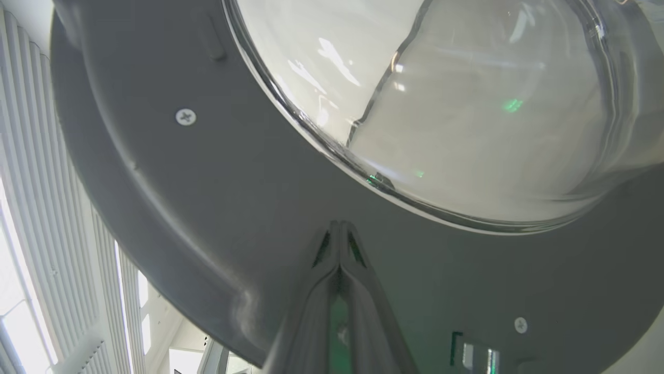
| range to the surface at (x=114, y=199) | 8.4 cm. |
| the surface at (x=223, y=165) depth estimate | 9.9 cm. |
| the surface at (x=130, y=211) depth (from camera) | 8.4 cm. |
| the surface at (x=130, y=211) to the surface at (x=114, y=199) dist | 0.7 cm. |
